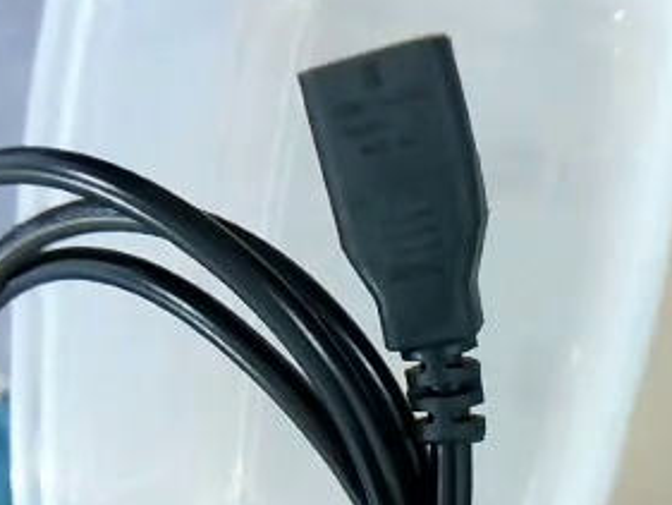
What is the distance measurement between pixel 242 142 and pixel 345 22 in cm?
6.9

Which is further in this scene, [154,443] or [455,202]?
[154,443]

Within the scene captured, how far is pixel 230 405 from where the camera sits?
15.73 inches

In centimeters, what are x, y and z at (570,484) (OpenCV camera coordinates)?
(7.1, 7.0, 25.0)

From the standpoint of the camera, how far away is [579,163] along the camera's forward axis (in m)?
0.331

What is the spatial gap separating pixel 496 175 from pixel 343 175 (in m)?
0.227

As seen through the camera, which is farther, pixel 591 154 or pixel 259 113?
pixel 259 113

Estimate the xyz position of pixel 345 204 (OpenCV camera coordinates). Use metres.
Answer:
(0.001, -0.007, 0.128)

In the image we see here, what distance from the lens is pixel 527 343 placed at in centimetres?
34.5

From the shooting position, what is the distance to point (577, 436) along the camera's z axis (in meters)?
0.248

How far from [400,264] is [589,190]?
0.222 metres

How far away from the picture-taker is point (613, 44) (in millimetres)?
319

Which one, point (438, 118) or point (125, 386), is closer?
point (438, 118)

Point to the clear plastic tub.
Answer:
(615, 84)

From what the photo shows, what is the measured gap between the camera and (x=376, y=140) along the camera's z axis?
126 millimetres

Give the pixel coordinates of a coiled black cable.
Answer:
[283, 384]

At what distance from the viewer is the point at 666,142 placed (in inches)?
8.88

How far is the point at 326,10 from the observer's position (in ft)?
1.182

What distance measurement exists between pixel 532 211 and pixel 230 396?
0.534 ft
